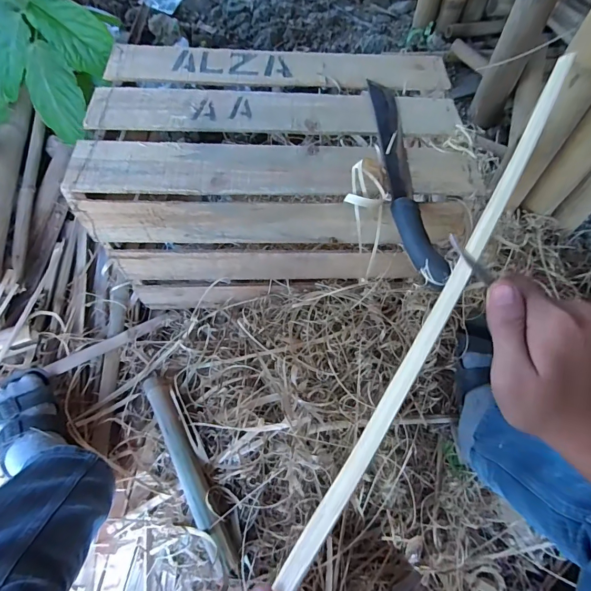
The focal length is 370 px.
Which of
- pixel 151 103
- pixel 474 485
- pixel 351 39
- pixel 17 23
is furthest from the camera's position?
pixel 351 39

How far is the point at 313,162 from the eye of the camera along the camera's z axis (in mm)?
536

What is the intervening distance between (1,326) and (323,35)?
1.333 metres

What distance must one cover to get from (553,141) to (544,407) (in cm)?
69.9

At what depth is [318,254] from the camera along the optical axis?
62.7 cm

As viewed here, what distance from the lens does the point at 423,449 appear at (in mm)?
684

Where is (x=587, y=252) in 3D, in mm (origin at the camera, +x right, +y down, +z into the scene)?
(706, -105, 886)

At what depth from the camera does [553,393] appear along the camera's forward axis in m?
0.218

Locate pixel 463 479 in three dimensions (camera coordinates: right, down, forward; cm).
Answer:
(29.7, 32.5, 64.7)

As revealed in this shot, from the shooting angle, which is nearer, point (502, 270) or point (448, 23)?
point (502, 270)

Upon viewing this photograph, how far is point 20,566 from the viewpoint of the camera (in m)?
0.351

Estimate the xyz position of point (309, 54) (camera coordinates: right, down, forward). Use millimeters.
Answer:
(26, -427, 650)

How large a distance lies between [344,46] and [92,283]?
3.783ft

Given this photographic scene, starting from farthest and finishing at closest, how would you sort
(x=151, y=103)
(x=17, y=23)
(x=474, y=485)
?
(x=17, y=23), (x=474, y=485), (x=151, y=103)

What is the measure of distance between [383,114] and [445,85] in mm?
149

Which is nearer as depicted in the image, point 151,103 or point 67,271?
point 151,103

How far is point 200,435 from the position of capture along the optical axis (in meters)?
0.677

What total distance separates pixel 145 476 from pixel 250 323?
33.5 cm

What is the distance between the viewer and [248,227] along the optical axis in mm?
561

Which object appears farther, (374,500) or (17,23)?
(17,23)

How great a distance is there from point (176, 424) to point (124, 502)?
0.501 ft

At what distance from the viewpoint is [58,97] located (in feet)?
2.768

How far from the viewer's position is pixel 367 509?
0.636 meters
